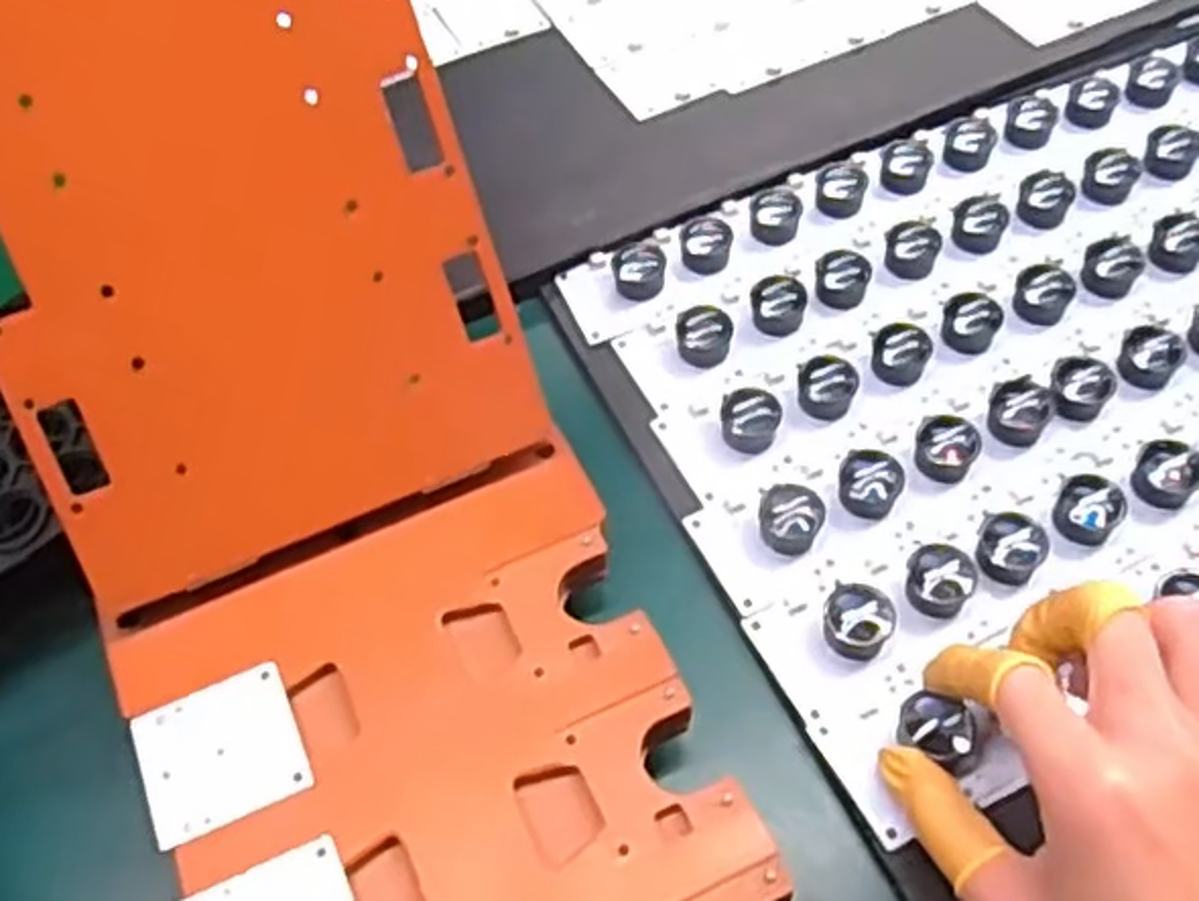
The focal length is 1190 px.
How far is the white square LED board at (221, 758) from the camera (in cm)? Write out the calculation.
Edge pixels: (143, 788), (297, 721)
Real size ≈ 5.2 cm
Size in pixels = √((297 - 143)² + (788 - 721)²) = 168 px
Depth = focal length · real size / size in pixels = 1190 · 5.2 / 168 = 36.8 cm
